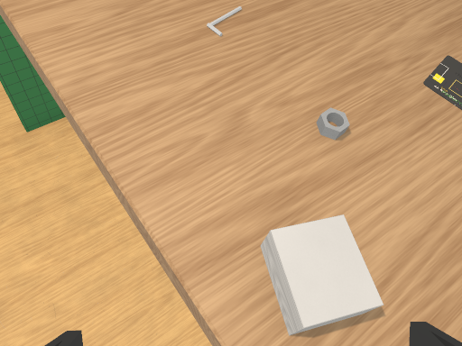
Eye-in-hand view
In which direction and by how much should the end effector translate sideways to align with the nut located at 335,119?
a: 3 in left
b: 3 in right
Answer: b
Sideways and up-down adjustment to point the claw at the hex key located at 220,19?
a: 1 in left; 6 in up
b: 1 in left; 6 in down
Answer: a
Given the gripper's current pointing direction, how far ahead of the fingertips is the nut located at 335,119?
a: 4 in
b: 7 in
Answer: b
Estimate the left/right move needed to align the gripper with the spot at 347,56.
a: 4 in right
b: 4 in left
Answer: a
how should the end effector move to reach the spot at 215,14, relative to itself
a: 1 in left; 6 in down; 10 in forward
b: 1 in left; 6 in up; 10 in forward
c: 1 in right; 6 in up; 10 in forward
d: 1 in right; 6 in down; 10 in forward
Answer: b
